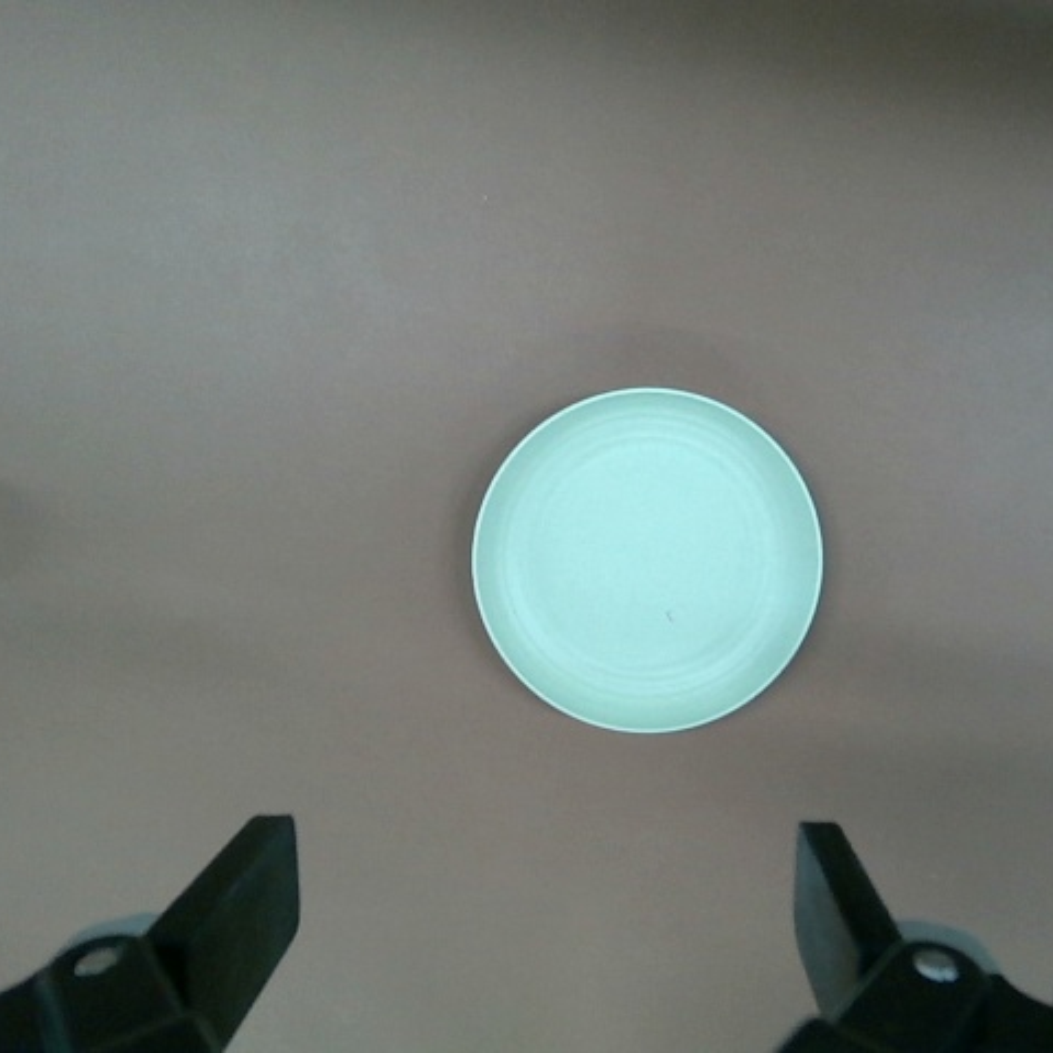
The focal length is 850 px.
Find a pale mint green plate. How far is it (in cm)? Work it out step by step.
Location: (646, 536)
Edges: (472, 560), (821, 560)
Size in the image = 821 - 472 = 349 px
Actual size ≈ 22.5 cm
Depth = focal length * actual size / size in the image = 850 * 22.5 / 349 = 54.8 cm
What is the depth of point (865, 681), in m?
0.58
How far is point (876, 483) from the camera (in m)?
0.56
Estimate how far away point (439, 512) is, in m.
0.57
